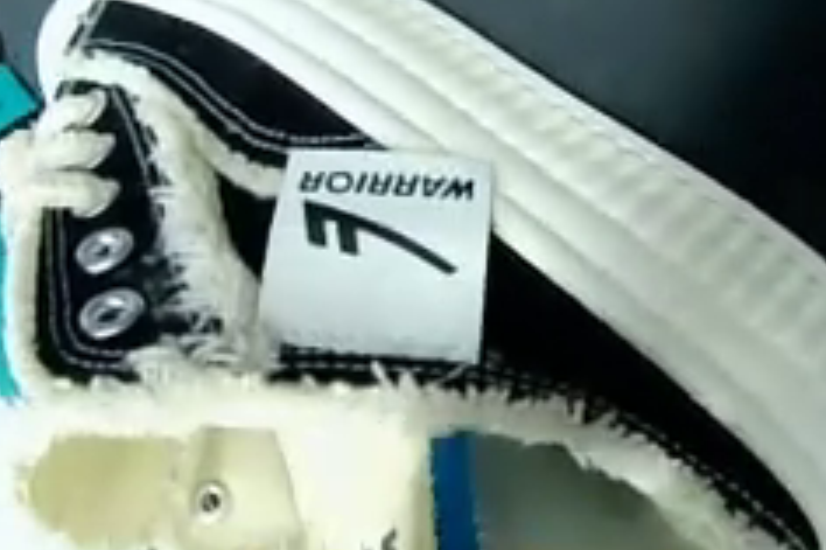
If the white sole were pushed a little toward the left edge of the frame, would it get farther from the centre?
no

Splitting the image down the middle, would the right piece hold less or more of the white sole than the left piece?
more

